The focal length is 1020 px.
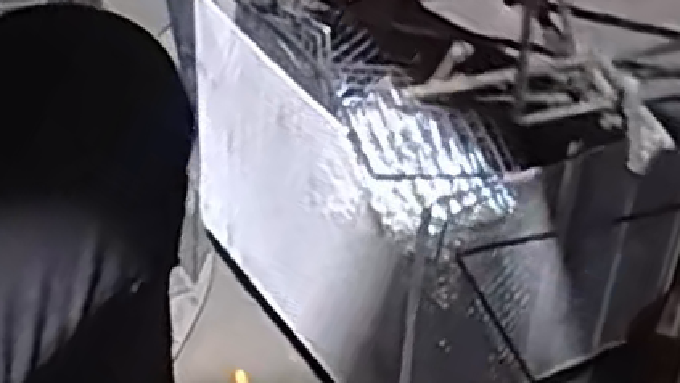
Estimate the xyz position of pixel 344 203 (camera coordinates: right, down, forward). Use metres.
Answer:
(0.005, 0.009, 0.764)

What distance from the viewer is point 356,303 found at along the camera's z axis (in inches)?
31.62

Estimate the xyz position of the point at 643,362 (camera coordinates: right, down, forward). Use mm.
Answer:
(264, 150, 863)

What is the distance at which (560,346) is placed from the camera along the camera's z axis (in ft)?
2.77

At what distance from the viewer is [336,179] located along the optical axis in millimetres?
760

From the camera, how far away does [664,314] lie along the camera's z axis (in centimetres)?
86.7

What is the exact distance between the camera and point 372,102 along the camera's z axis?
75.6 cm

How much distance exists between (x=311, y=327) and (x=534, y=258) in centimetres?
21.1

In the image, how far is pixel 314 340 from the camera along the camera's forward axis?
0.87 m

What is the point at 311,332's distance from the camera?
868mm

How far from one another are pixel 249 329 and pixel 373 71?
319 mm

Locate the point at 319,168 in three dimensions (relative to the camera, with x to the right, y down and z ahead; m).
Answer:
(-0.014, -0.017, 0.772)

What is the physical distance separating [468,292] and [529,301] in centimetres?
5.3

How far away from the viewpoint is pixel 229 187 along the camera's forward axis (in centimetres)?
94.6

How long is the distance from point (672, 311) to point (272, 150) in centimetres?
37.2

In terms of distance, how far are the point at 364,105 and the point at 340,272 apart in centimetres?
13.6

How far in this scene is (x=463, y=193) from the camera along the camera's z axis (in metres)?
0.73
